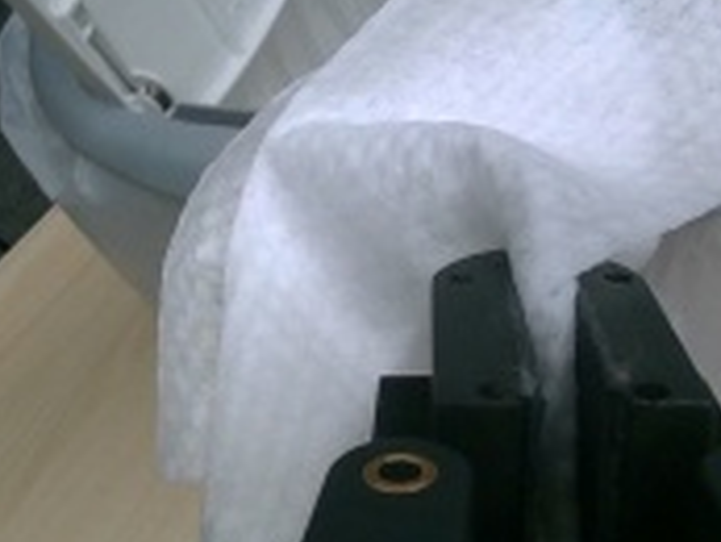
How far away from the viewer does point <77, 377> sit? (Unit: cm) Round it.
47
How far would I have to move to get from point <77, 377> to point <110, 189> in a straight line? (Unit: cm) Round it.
29
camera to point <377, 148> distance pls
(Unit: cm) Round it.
11
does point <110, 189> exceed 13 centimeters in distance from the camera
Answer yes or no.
Yes
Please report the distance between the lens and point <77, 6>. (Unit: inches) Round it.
7
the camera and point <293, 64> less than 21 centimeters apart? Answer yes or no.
No
